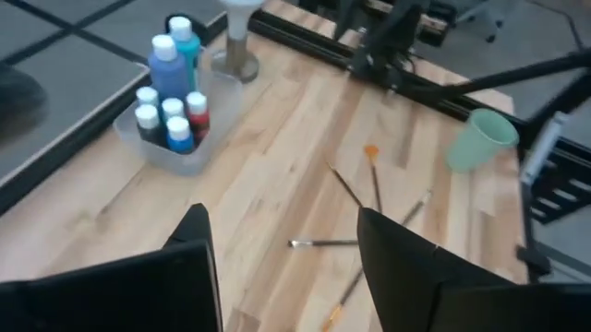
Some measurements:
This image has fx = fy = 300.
### Estimate the distance between the camera and the surface at column 449, row 184.
About 22.1 in

### Estimate the distance between the camera and the surface at column 507, row 15.
About 125.3 in

### Would you say the surface at column 271, row 250 lies more than 25 in from where the camera is?
No

### How much distance lies between the surface at column 271, row 250 and the surface at column 72, row 115, point to point?
About 60.8 in

### What's farther from the viewpoint: the surface at column 54, row 93 or the surface at column 368, row 145?
The surface at column 54, row 93

